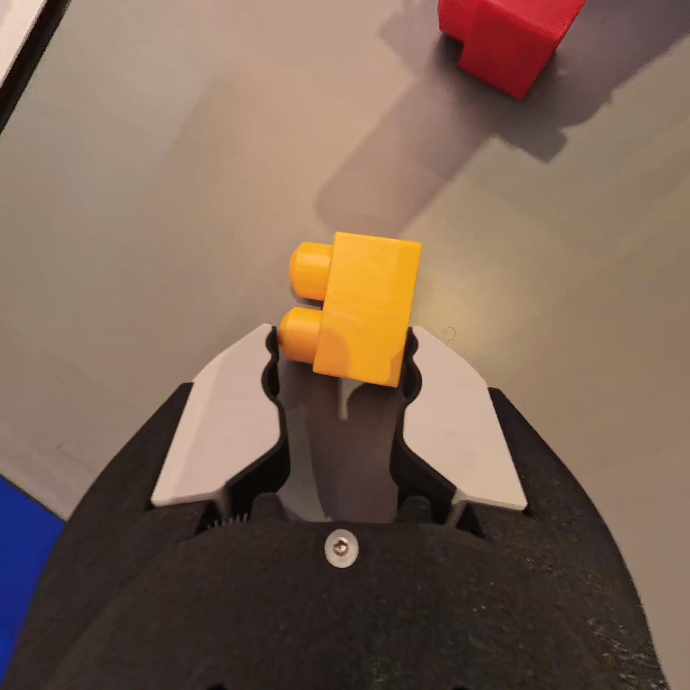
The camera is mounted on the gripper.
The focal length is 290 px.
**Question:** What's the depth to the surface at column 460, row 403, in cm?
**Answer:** 8.5 centimetres, roughly.

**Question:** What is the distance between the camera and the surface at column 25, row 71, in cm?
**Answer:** The surface at column 25, row 71 sits about 17.6 centimetres away.

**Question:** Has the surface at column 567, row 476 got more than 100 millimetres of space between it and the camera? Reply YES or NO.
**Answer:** NO.

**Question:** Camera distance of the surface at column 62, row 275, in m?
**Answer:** Somewhere near 0.173 metres.

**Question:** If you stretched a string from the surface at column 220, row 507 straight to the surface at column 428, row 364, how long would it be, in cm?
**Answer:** approx 7.4 centimetres

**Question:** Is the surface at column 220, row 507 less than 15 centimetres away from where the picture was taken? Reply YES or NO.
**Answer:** YES.

